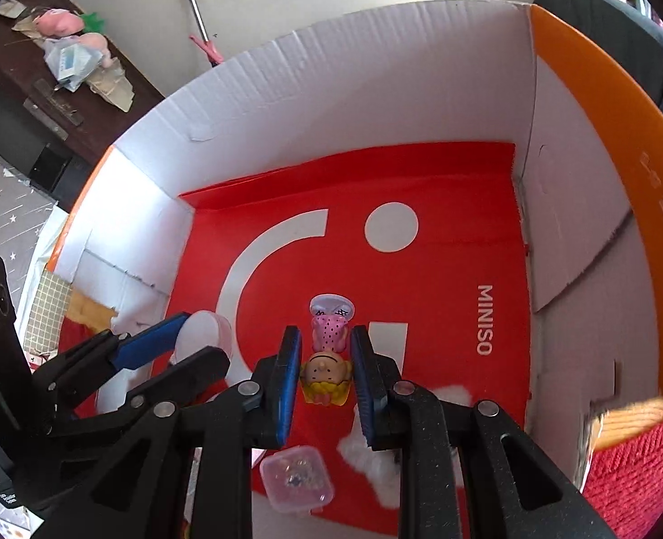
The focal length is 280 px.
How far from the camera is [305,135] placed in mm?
151

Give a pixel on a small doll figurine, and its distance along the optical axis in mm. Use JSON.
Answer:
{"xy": [327, 359], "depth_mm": 105}

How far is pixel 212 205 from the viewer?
0.199m

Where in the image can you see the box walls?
[565, 201]

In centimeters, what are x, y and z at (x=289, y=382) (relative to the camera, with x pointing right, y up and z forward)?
(-1.3, -3.6, 8.3)

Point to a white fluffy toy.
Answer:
(371,454)

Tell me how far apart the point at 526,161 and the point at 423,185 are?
6.2cm

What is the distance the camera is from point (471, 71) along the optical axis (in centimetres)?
8.7

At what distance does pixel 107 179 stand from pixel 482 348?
25.5 centimetres

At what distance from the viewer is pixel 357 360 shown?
0.316 ft

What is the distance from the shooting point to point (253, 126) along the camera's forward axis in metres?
0.145

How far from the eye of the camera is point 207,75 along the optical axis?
112mm

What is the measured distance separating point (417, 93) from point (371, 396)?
0.139m

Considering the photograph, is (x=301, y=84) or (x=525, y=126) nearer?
(x=525, y=126)

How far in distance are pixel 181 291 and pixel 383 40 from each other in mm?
214

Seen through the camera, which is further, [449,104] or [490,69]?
[449,104]

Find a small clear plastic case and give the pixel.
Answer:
(296, 477)

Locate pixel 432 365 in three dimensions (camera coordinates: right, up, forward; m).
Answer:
(0.046, -0.043, 0.115)

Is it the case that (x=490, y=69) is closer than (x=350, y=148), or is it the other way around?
(x=490, y=69)

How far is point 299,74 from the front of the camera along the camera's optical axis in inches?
4.57

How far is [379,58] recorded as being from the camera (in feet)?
0.345
